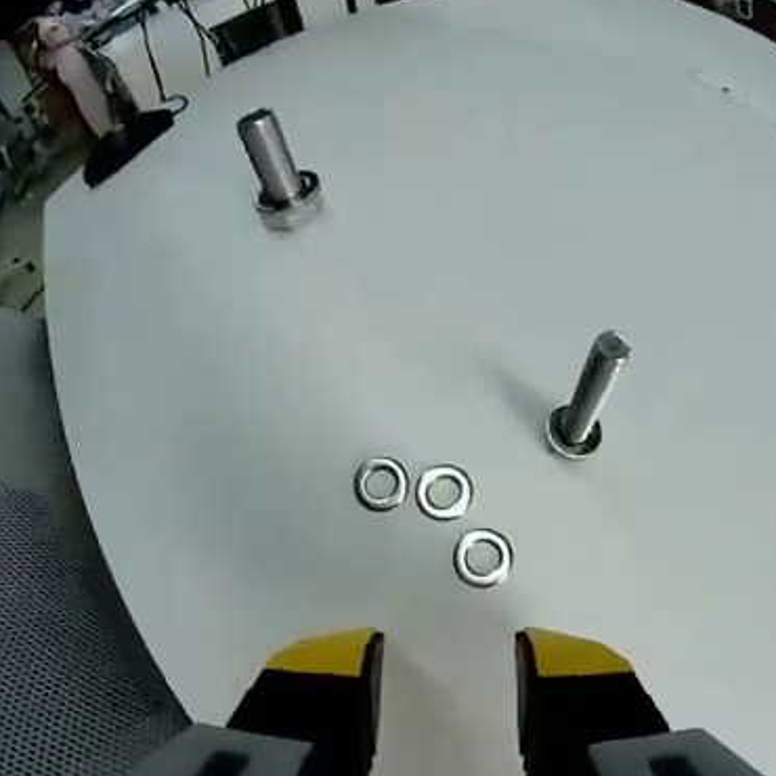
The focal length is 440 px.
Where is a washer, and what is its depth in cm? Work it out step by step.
Location: (445, 472)
Endpoints: (416, 492), (472, 492)
Span in the image = 472 − 416 = 56 px
True span ≈ 1.9 cm
Distance = focal length × true span / span in the image = 440 × 1.9 / 56 = 14.9 cm
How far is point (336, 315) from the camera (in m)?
0.183
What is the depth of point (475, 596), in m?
0.138
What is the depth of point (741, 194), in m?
0.195
